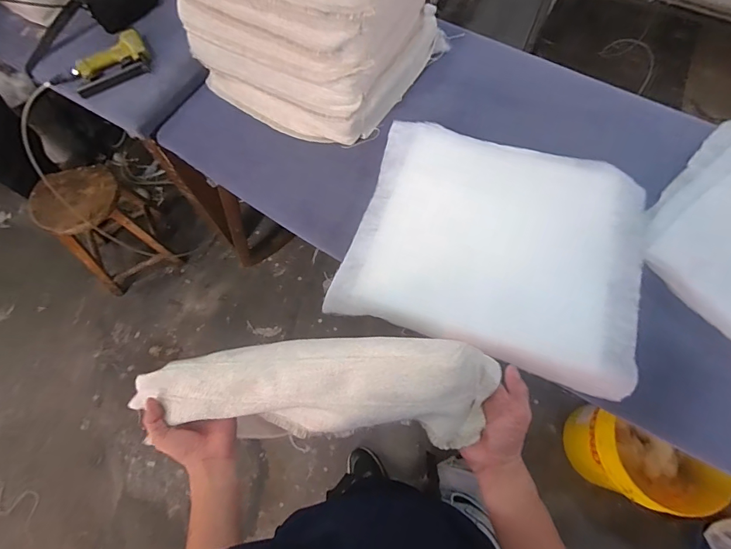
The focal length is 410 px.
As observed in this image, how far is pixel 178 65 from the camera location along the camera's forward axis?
3.352ft

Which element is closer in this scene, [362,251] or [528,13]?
[362,251]

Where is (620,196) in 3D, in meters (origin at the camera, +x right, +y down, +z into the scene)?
(0.500, -0.153, 0.795)

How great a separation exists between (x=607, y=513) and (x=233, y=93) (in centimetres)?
166.7

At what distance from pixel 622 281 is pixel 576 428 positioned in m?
0.74

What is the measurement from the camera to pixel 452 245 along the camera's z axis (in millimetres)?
821

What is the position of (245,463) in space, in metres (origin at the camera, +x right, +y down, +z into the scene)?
(-0.399, 0.628, 1.344)

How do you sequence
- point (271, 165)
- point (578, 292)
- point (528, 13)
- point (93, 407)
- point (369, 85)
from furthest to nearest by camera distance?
point (528, 13) → point (93, 407) → point (271, 165) → point (369, 85) → point (578, 292)

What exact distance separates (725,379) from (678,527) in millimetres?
825

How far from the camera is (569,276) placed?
2.530 ft

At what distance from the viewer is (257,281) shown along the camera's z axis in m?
1.57

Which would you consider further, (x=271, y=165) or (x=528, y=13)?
(x=528, y=13)

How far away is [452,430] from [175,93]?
3.374 ft

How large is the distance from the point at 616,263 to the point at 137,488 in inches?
60.09

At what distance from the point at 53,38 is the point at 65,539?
1470 mm

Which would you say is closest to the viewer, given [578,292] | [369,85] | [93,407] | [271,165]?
[578,292]

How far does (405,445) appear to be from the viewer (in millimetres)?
1362

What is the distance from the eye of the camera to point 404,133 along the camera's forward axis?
881 millimetres

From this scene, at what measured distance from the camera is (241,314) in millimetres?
1527

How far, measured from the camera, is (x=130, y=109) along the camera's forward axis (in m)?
1.01

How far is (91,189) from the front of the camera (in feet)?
4.11

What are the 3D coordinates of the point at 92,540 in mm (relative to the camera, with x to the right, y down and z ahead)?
(-869, 845, 1288)
